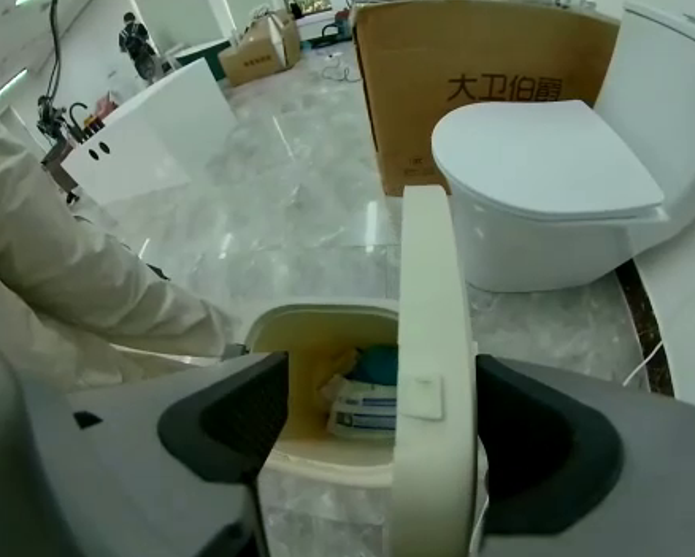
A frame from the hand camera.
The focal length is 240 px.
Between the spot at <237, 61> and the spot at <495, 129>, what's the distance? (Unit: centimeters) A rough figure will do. 290 cm.
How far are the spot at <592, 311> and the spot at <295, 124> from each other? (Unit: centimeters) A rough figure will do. 172 cm.
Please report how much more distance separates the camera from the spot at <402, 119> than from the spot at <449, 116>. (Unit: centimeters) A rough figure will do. 17 cm.
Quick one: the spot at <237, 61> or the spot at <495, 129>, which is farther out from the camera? The spot at <237, 61>.
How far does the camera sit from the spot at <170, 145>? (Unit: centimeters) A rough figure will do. 109 cm.
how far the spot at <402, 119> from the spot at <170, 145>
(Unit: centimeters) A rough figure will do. 131 cm.
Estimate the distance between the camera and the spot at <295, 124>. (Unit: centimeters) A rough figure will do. 131 cm.
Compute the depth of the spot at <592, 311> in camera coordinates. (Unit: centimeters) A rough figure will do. 52 cm.
